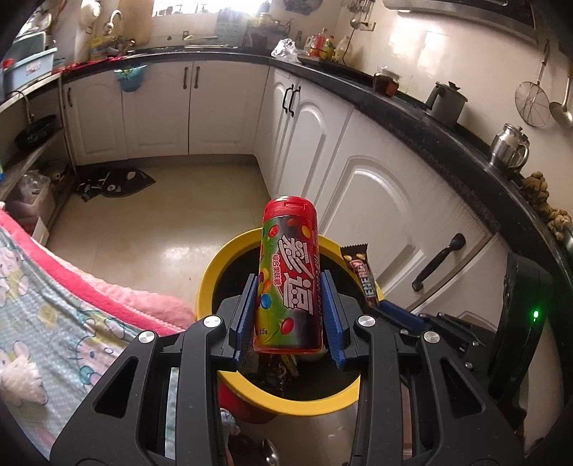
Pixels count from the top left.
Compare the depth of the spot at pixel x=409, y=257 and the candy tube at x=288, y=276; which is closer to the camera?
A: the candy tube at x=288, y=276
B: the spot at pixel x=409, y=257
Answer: A
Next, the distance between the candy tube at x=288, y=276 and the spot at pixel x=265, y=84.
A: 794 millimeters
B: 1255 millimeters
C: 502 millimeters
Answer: B
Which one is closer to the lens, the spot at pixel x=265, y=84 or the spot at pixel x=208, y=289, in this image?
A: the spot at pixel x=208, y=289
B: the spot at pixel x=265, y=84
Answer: A
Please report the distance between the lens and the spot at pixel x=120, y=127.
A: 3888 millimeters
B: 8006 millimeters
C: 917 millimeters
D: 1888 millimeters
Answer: C
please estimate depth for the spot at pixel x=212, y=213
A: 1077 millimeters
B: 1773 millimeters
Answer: A
